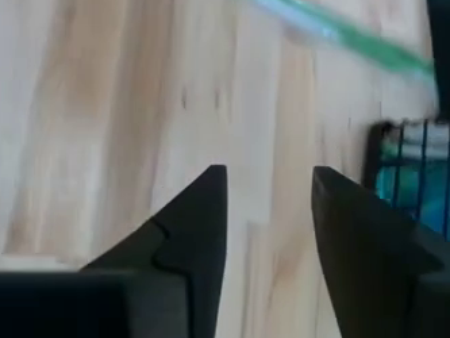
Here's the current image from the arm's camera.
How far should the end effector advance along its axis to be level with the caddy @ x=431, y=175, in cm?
20.8cm.

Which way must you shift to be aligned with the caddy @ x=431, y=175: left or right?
Right.

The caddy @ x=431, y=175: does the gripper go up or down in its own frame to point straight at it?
Down.

